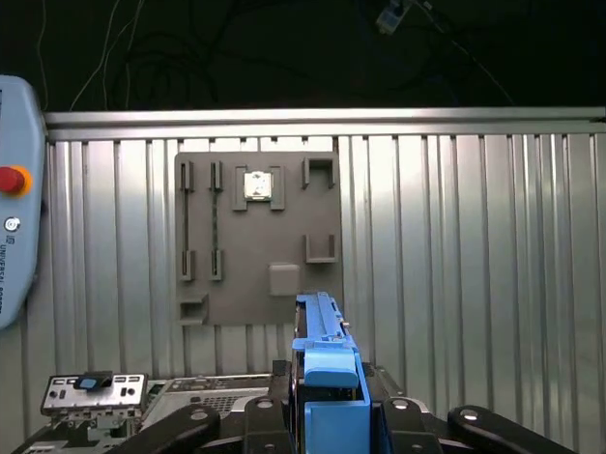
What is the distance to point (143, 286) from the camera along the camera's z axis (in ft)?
1.584

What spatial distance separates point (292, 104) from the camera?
1.335 meters

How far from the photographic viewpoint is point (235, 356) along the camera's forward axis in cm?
48.8

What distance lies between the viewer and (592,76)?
4.615 ft

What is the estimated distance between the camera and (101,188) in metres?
0.481

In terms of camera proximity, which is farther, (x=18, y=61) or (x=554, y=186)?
(x=18, y=61)

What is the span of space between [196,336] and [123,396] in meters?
0.141

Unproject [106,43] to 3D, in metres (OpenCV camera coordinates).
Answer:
(-0.681, -0.635, 1.319)

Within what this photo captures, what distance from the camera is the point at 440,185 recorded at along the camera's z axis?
513 mm

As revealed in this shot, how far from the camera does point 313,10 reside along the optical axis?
134.1cm

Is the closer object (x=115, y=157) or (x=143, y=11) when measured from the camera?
(x=115, y=157)

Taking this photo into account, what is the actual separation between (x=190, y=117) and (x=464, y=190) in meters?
0.373

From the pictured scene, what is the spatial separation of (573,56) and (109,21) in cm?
167.7

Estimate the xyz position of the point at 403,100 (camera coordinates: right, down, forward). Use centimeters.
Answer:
(35.9, -45.0, 136.4)

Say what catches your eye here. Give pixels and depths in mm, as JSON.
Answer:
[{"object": "disk", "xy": [322, 356], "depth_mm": 136}, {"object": "teach pendant", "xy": [14, 198], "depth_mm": 438}, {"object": "grey fixture plate", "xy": [246, 245], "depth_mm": 483}]

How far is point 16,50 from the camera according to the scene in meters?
1.308

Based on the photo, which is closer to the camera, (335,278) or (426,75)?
(335,278)

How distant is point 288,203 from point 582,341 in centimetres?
44.6
